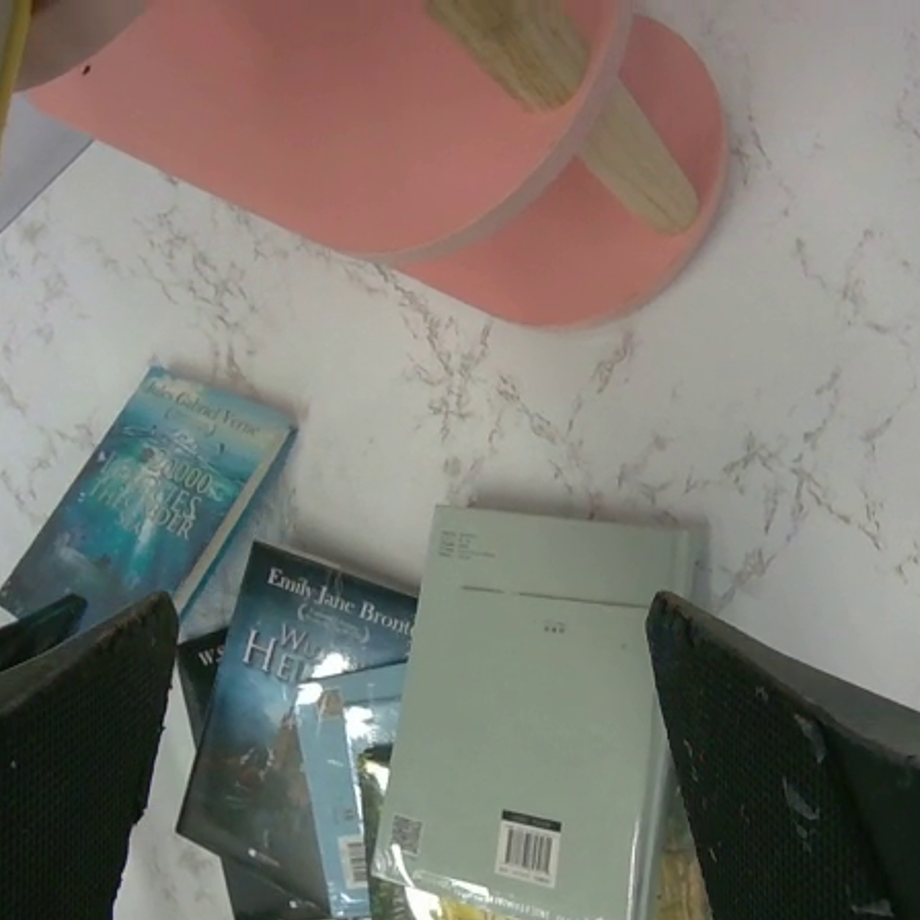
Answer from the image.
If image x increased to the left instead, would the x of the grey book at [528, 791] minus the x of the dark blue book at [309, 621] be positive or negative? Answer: Negative
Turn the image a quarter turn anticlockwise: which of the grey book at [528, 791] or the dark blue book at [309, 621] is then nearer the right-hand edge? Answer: The grey book
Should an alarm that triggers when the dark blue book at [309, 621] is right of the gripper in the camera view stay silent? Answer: Yes
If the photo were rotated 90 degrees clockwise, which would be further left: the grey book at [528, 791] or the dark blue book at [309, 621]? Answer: The grey book
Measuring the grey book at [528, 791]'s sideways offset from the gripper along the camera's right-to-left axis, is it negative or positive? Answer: Negative
